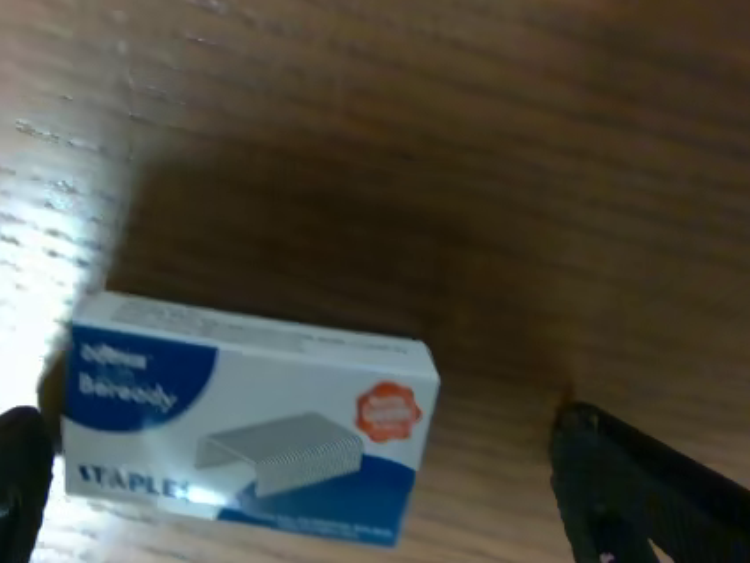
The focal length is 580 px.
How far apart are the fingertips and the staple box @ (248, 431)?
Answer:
It's 1.9 cm.
